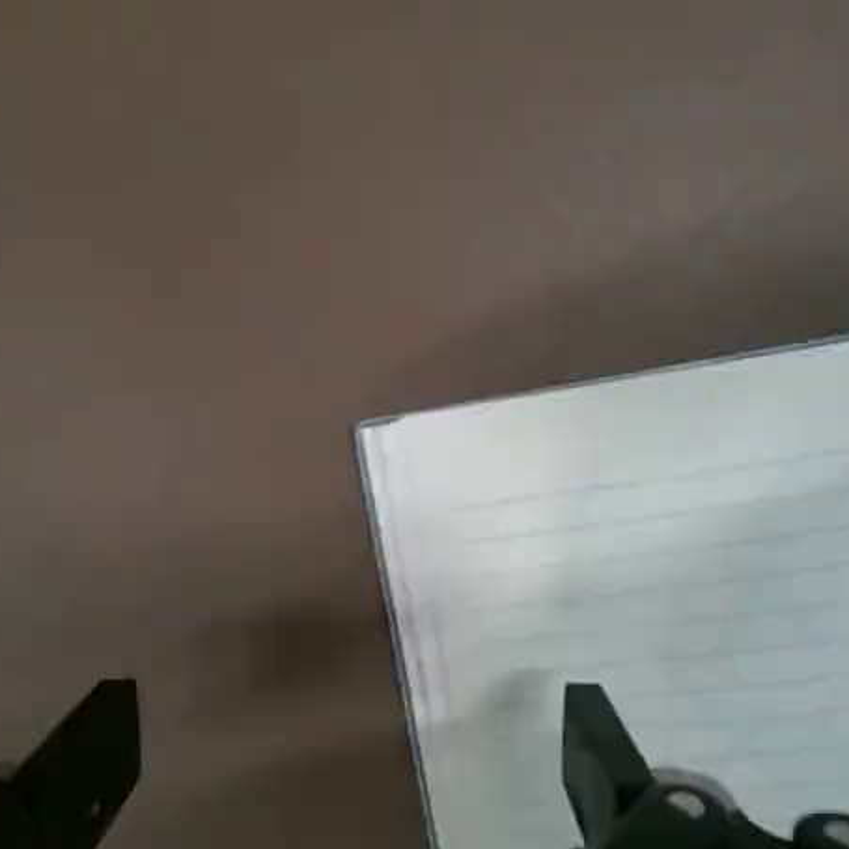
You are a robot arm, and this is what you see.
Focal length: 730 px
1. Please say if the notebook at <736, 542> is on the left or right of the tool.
Right
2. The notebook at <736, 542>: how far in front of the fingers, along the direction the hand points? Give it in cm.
~1.5 cm
